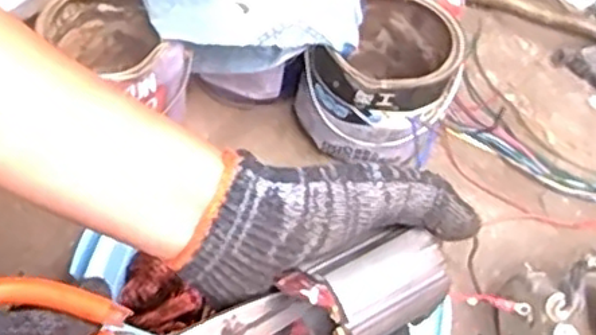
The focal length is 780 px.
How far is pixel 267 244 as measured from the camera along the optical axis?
1.116 ft

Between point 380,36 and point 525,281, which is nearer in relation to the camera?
point 525,281

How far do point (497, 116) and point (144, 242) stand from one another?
0.72 meters

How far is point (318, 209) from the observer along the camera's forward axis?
34.1 centimetres

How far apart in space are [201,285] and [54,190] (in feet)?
0.26

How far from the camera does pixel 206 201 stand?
1.108 ft

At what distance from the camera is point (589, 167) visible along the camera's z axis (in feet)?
3.12

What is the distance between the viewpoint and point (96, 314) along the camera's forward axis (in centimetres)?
29.8

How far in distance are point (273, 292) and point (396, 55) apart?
642 millimetres

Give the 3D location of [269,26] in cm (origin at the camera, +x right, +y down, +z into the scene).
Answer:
(-3.0, -14.8, 81.4)

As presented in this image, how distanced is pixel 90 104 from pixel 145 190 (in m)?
0.05

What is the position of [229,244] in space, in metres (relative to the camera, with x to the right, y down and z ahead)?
(-0.030, 0.033, 0.338)

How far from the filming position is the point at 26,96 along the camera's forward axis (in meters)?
0.33

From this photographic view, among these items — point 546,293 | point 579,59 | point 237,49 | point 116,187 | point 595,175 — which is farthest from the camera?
point 579,59

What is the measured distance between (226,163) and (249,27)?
1.631 ft

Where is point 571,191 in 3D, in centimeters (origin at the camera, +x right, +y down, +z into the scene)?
(30.8, 2.7, 92.2)

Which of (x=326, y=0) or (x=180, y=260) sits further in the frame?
(x=326, y=0)

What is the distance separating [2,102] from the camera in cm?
32.8

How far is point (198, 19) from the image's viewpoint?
0.81 metres

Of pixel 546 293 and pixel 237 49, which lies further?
pixel 237 49

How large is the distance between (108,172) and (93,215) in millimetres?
21

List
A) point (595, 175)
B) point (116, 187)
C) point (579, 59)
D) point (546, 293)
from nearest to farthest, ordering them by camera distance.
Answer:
point (116, 187) → point (546, 293) → point (595, 175) → point (579, 59)

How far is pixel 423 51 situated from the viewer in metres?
0.93
